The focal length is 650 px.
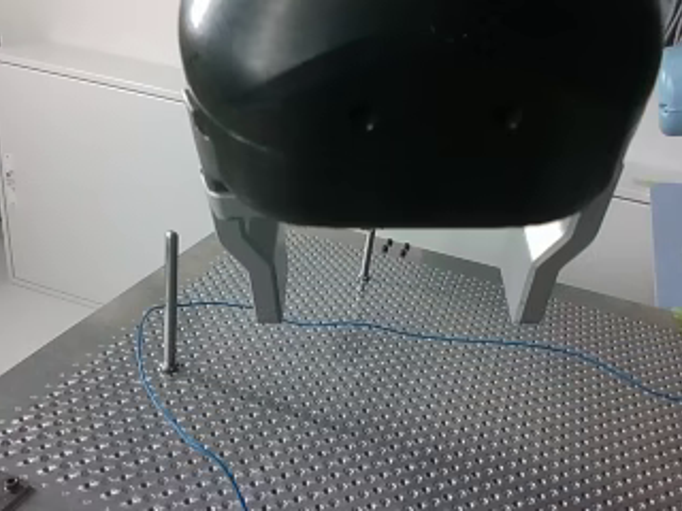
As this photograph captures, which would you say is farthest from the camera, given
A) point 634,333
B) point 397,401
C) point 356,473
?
point 634,333

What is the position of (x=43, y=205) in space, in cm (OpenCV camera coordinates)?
(-85.2, -14.3, 188.3)

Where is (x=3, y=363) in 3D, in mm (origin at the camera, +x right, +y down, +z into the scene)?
(-882, 282, 1704)

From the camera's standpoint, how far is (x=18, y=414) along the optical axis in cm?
59.3

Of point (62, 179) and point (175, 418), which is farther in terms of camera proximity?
point (62, 179)

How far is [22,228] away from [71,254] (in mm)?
170

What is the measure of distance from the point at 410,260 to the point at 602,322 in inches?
11.51

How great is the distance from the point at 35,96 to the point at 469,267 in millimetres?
1314

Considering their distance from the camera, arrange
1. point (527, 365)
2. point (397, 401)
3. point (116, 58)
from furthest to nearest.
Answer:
point (116, 58) > point (527, 365) > point (397, 401)

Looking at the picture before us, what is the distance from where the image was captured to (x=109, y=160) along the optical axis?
1.741 m

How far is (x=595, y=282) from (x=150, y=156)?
1138mm

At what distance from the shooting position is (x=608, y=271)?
55.92 inches

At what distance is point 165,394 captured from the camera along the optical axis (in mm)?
645

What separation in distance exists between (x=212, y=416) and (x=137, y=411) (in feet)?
0.228

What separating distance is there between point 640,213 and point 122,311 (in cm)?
107.1

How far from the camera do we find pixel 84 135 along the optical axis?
5.698 ft

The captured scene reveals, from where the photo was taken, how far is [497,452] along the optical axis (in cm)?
63.0

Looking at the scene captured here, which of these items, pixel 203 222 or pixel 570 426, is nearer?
pixel 570 426

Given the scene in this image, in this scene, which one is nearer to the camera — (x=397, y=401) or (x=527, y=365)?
(x=397, y=401)

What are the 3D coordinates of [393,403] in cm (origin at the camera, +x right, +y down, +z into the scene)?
(5.5, 15.7, 67.9)

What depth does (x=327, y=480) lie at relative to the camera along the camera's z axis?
567mm

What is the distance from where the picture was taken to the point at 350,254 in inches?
39.49

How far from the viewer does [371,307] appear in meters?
0.859
